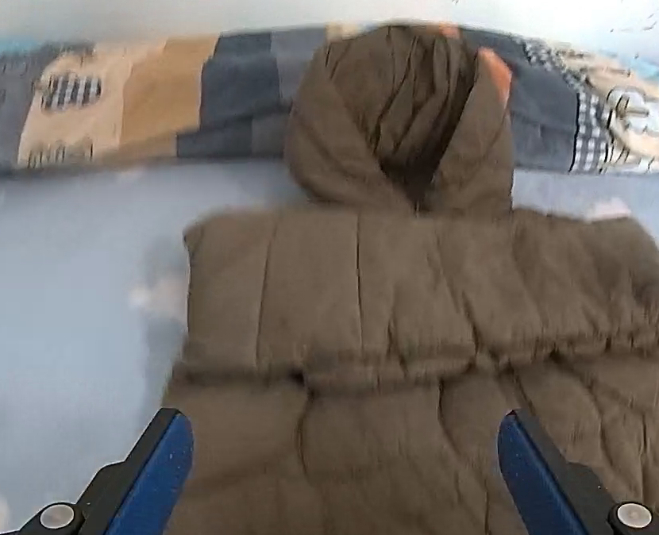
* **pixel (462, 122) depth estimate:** 52.9 centimeters
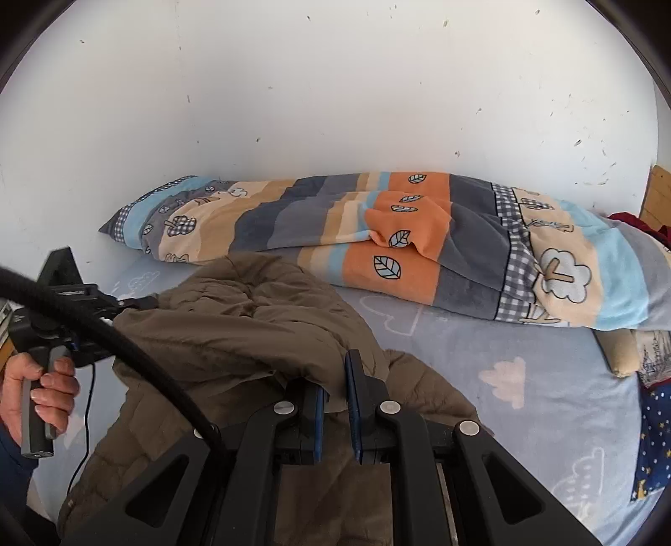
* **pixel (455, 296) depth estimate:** 39.7 centimeters
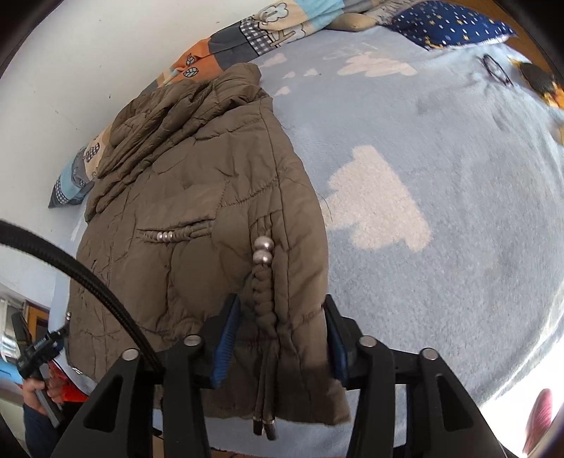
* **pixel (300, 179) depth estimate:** 13.9 centimeters
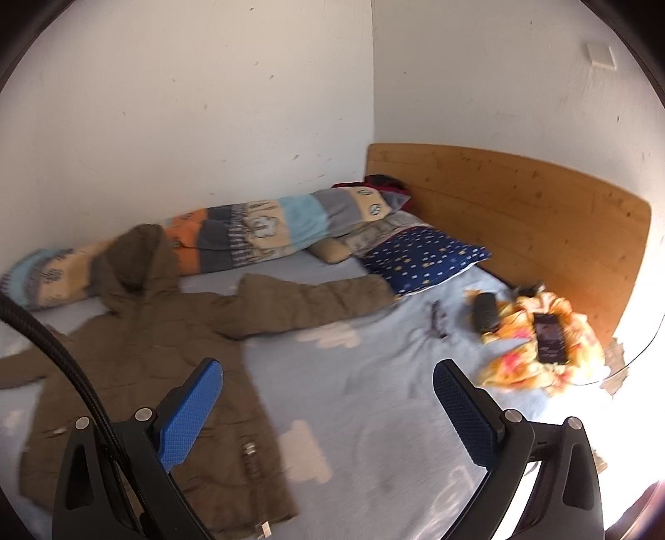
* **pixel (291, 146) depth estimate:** 108.4 centimeters
